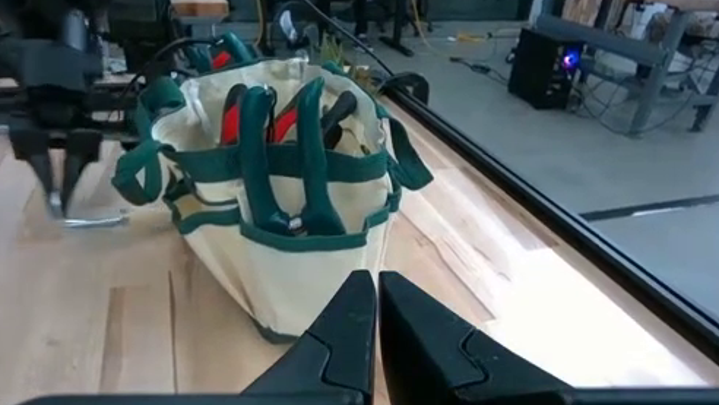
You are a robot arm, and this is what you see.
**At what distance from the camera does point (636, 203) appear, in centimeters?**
around 221.5 cm

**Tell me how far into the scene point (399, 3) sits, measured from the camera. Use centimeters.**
around 409.1 cm

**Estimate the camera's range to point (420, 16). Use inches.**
around 177.8 in

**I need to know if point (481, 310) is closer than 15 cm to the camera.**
no

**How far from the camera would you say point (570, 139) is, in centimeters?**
around 282.1 cm

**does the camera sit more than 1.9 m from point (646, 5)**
yes

